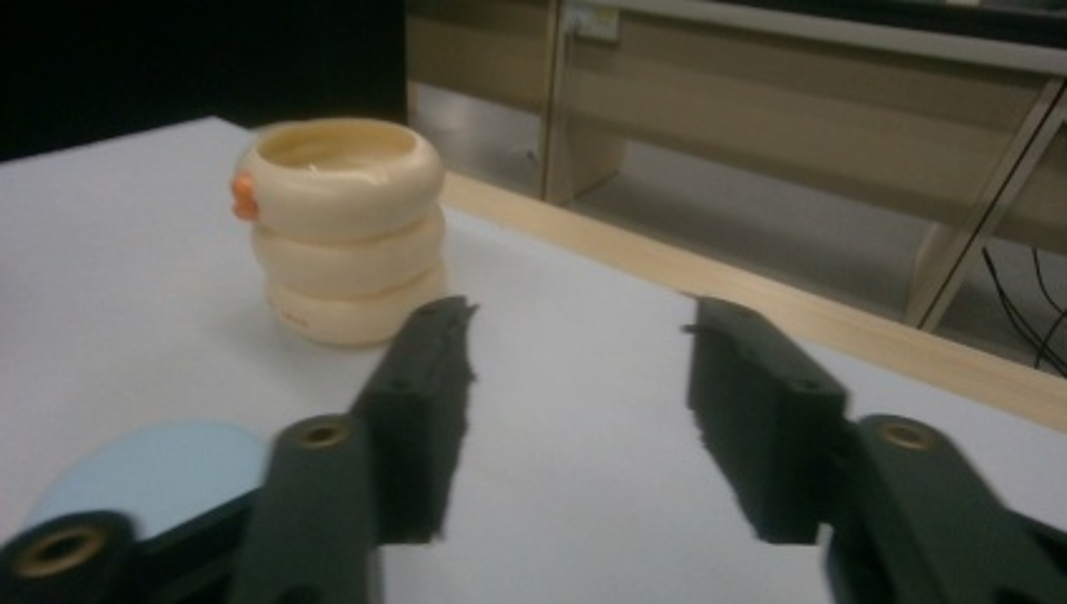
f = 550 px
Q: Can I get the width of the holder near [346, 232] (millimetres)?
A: 96
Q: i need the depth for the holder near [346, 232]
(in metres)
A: 0.257
